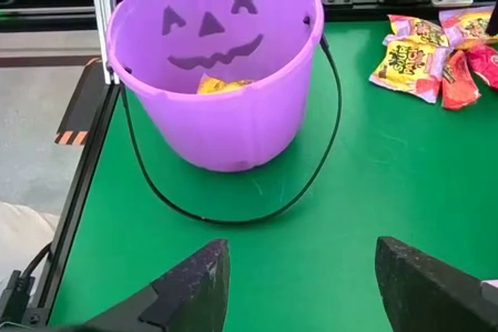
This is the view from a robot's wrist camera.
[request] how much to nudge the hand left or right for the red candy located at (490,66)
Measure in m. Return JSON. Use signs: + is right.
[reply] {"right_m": 0.243}
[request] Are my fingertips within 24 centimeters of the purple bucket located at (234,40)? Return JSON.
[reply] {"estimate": false}
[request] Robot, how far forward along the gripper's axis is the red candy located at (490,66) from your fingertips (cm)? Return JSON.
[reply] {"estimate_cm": 33.3}
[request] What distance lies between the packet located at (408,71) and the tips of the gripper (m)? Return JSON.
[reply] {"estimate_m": 0.372}
